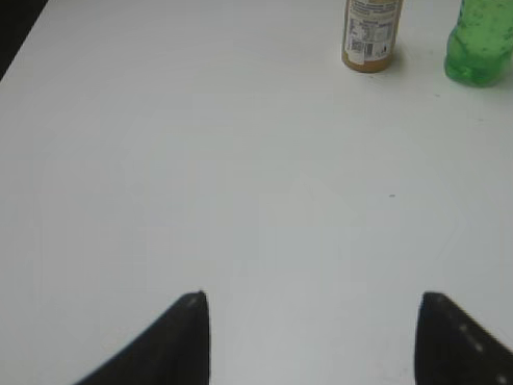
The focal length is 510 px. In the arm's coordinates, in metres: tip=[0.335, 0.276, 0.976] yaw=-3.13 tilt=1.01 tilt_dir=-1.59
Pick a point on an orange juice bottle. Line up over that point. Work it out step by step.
Orange juice bottle: pixel (373, 18)
Spot straight below the gripper: below the image
Error right in the image ≈ 0.068 m
Error up in the image ≈ 0.365 m
Image right, in the arm's axes = (cos(yaw), sin(yaw)) = (cos(-3.13), sin(-3.13)) = (-1.000, -0.012)
Image up, in the arm's axes = (-sin(yaw), cos(yaw)) = (0.012, -1.000)
Move = error right * image right + error up * image up = 0.068 * (-1.000, -0.012) + 0.365 * (0.012, -1.000) = (-0.064, -0.366) m
New position = tip + move = (0.335, 0.276) + (-0.064, -0.366) = (0.271, -0.090) m
Distance to move = sqrt((-0.064)^2 + (-0.366)^2) = 0.372 m
Lined up already (within 0.02 m)? 0.372 >= 0.02, so no
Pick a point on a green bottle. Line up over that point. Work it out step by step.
Green bottle: pixel (485, 24)
Spot straight below the gripper: below the image
Error right in the image ≈ 0.164 m
Error up in the image ≈ 0.348 m
Image right, in the arm's axes = (cos(yaw), sin(yaw)) = (cos(-3.13), sin(-3.13)) = (-1.000, -0.012)
Image up, in the arm's axes = (-sin(yaw), cos(yaw)) = (0.012, -1.000)
Move = error right * image right + error up * image up = 0.164 * (-1.000, -0.012) + 0.348 * (0.012, -1.000) = (-0.160, -0.350) m
New position = tip + move = (0.335, 0.276) + (-0.160, -0.350) = (0.175, -0.074) m
Distance to move = sqrt((-0.160)^2 + (-0.350)^2) = 0.385 m
Lined up already (within 0.02 m)? 0.385 >= 0.02, so no
